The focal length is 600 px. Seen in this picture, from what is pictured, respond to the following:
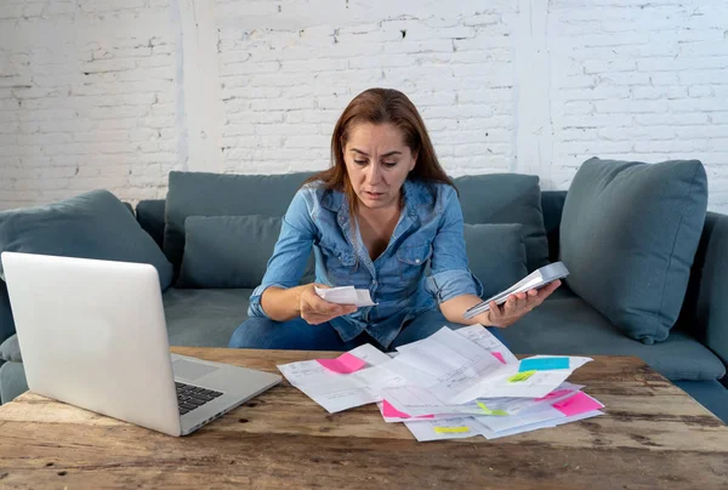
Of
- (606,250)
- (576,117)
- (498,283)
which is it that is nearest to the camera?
(606,250)

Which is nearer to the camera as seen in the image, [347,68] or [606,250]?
[606,250]

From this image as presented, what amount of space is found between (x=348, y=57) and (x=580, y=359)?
2.20m

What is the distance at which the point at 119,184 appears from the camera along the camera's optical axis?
322cm

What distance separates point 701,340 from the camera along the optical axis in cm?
186

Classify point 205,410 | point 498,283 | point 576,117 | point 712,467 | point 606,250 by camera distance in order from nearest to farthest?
1. point 712,467
2. point 205,410
3. point 606,250
4. point 498,283
5. point 576,117

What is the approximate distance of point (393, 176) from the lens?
5.38ft

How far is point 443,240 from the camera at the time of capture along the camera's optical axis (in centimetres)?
177

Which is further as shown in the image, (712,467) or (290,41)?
(290,41)

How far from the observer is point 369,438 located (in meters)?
0.94

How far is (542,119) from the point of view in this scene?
2814mm

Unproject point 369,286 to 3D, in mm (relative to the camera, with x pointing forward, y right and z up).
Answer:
(1780, 16, -124)

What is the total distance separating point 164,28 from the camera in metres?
3.04

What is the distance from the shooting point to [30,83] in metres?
3.20

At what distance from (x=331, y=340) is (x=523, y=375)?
799 millimetres

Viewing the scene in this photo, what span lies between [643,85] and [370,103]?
66.5 inches

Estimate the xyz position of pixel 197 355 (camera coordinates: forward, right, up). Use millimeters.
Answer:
(1354, -377, -251)

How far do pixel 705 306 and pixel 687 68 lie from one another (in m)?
1.35

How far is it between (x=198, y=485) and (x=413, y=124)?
1.13m

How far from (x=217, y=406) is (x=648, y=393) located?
0.77 m

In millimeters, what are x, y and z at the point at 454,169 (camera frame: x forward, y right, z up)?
(2916, 440, 369)

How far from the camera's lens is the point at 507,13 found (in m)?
2.78

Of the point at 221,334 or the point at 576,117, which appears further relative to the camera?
the point at 576,117
